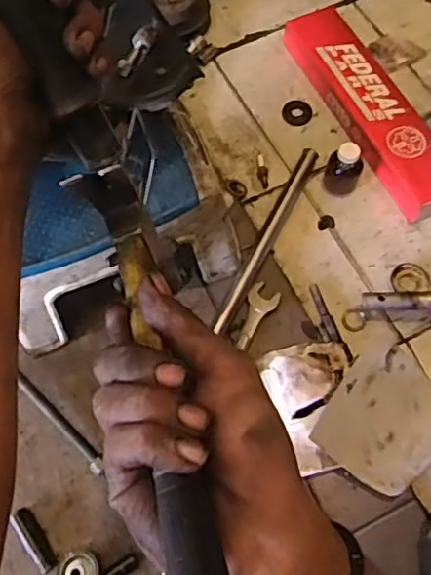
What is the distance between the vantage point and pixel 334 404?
2.601 ft

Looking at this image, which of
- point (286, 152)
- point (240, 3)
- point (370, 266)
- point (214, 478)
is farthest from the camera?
point (240, 3)

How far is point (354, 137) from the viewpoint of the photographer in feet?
3.283

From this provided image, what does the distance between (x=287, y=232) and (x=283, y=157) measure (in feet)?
0.476

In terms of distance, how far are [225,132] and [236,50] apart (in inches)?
7.63

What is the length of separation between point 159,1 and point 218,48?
13.2 centimetres

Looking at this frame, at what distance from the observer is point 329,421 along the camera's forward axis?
31.10 inches

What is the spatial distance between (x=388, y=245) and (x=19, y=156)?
28.49 inches

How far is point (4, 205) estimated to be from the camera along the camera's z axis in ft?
1.027

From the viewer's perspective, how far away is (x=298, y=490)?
270 mm

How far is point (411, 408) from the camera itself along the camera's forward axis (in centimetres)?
82.6

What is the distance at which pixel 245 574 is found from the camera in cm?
26.2

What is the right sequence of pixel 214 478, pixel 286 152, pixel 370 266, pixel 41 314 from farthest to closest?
pixel 286 152 > pixel 370 266 > pixel 41 314 > pixel 214 478

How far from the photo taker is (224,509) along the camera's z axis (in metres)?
0.264

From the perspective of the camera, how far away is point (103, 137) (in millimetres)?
337

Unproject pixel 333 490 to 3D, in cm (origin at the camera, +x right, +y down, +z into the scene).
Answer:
(14.5, 24.6, 79.6)

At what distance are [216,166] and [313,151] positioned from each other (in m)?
0.157

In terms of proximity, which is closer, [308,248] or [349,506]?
[349,506]

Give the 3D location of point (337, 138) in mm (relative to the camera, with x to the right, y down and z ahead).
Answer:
(202, -247, 1017)

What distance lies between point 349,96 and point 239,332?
0.431 meters

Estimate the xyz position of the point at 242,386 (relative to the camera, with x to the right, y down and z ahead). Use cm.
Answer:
(1.1, 4.2, 27.3)

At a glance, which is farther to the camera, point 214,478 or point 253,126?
point 253,126

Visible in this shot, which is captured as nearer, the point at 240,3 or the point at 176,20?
the point at 176,20
